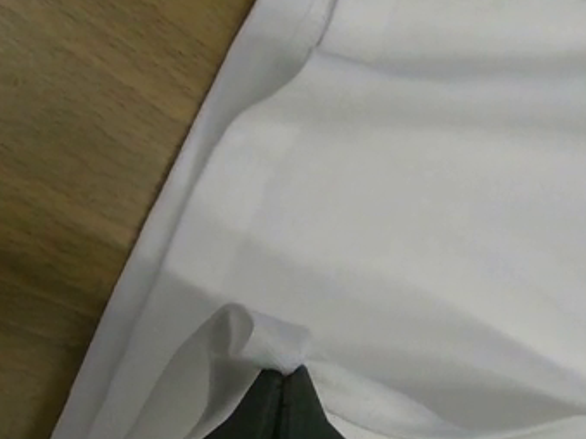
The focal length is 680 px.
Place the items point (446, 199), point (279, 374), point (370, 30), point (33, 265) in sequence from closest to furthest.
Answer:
1. point (279, 374)
2. point (33, 265)
3. point (370, 30)
4. point (446, 199)

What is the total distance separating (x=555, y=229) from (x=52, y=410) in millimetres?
191

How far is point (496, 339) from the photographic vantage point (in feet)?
0.83

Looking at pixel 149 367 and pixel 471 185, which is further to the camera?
pixel 471 185

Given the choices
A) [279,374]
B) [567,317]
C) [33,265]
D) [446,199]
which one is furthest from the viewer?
[567,317]

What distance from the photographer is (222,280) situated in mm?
193

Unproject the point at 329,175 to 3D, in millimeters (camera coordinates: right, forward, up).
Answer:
(11, 205, 13)

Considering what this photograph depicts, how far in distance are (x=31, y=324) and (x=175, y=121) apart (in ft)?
0.21

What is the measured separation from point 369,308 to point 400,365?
0.088 ft

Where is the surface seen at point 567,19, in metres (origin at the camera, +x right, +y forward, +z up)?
(0.097, 0.243, 0.070)

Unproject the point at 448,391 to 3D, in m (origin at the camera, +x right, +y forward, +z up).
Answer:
(0.057, 0.243, -0.063)

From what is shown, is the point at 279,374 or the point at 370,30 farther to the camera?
the point at 370,30

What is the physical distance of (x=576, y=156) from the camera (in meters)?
0.26

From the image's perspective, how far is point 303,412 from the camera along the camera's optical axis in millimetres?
109

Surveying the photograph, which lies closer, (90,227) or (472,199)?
(90,227)

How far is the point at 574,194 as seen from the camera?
0.855ft

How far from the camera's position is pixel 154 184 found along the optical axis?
0.18 m

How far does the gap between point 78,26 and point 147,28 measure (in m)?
0.02

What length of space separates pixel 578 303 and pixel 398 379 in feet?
0.31

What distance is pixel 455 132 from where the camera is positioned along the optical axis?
226 millimetres

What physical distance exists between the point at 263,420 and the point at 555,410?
21.3 cm

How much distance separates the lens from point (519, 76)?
0.774 ft

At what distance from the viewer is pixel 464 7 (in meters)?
0.22
